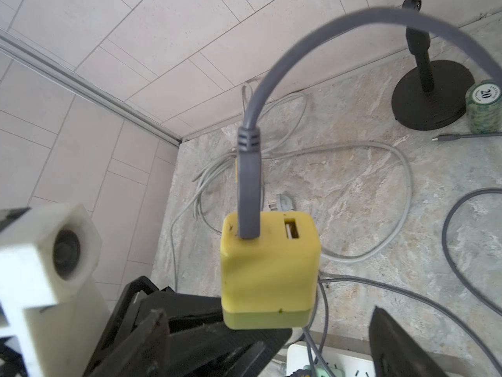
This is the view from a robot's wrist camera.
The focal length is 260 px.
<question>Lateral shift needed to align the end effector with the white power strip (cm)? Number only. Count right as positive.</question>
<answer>+12.0</answer>
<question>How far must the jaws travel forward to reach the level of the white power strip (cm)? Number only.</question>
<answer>14.3</answer>
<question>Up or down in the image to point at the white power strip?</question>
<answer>down</answer>
